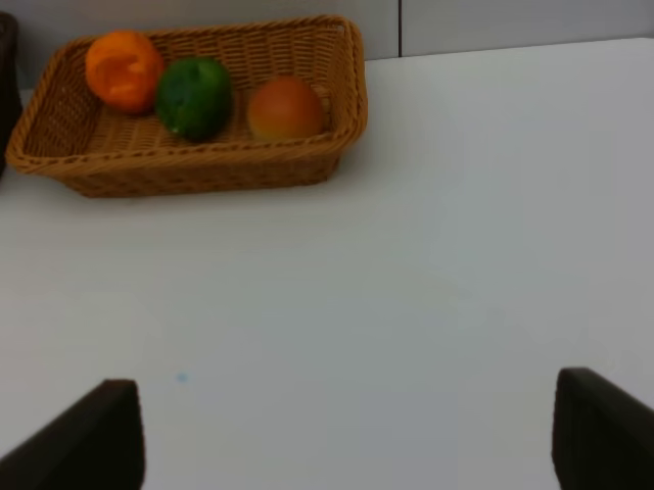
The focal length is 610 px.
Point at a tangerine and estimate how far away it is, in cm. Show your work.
Position in the image: (124, 69)
Endpoints: (111, 105), (134, 33)
Apparent size = √((134 - 111)² + (105 - 33)²) = 76 px
Real size ≈ 6.9 cm
Depth = focal length × real size / apparent size = 610 × 6.9 / 76 = 55.4 cm
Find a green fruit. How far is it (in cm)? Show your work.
Position in the image: (194, 97)
Endpoints: (156, 94), (232, 103)
Apparent size = √((232 - 156)² + (103 - 94)²) = 77 px
Real size ≈ 6.7 cm
Depth = focal length × real size / apparent size = 610 × 6.7 / 77 = 53.1 cm
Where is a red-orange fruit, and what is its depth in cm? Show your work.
Position in the image: (284, 108)
Endpoints: (247, 107), (324, 107)
Apparent size = 324 - 247 = 77 px
Real size ≈ 6.7 cm
Depth = focal length × real size / apparent size = 610 × 6.7 / 77 = 53.1 cm
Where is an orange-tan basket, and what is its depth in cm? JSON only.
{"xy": [205, 173], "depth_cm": 50.4}
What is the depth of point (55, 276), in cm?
49.9
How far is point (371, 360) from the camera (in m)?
0.418
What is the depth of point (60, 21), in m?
0.604
